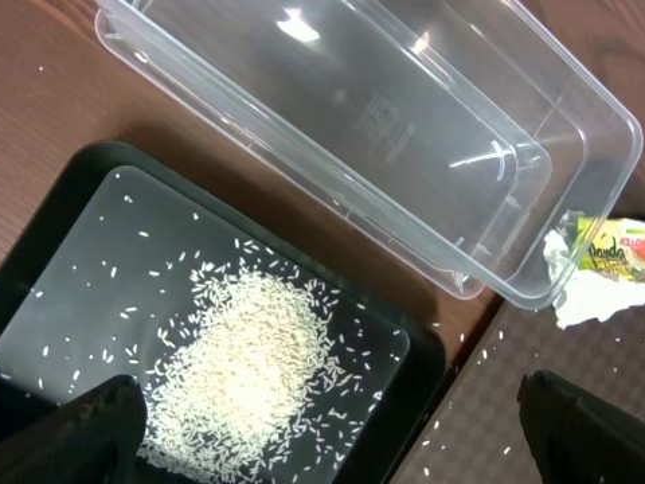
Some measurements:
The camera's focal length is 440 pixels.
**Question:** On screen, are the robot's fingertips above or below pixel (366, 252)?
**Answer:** Below.

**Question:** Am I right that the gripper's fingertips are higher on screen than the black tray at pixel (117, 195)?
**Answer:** No.

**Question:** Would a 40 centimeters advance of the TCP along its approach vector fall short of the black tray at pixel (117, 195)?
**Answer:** No.

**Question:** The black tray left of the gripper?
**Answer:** Yes.

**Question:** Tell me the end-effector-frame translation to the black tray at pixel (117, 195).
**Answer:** Left 13.5 centimeters, down 2.4 centimeters and forward 19.3 centimeters.

